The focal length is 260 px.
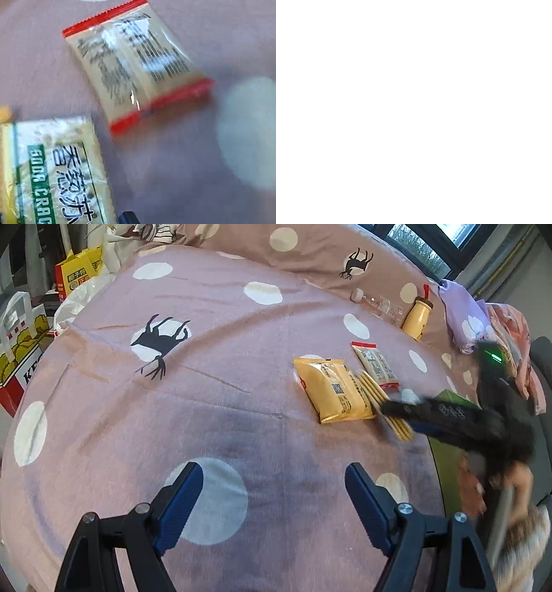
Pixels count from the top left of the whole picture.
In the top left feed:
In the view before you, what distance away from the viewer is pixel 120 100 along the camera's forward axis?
158mm

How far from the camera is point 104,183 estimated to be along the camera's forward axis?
0.128 meters

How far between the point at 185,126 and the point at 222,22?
94 mm

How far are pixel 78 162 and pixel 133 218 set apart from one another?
0.044 m

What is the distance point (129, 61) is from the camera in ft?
0.549

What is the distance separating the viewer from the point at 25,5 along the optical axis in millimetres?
219

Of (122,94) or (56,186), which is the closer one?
(56,186)

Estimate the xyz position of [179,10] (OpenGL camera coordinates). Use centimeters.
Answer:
(3.8, 8.0, -19.7)

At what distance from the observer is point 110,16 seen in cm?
19.2

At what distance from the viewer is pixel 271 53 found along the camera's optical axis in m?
0.174

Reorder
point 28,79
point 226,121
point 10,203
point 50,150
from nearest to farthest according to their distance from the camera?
point 10,203 < point 50,150 < point 226,121 < point 28,79

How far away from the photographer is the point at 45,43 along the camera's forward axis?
195 mm

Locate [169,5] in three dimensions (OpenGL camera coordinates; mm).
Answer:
(30, 86, -201)

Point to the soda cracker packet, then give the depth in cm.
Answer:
(63, 198), 11.6 cm

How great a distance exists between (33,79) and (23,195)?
0.319 feet

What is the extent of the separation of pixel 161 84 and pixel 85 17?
9.4 cm

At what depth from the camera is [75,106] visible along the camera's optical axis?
167mm
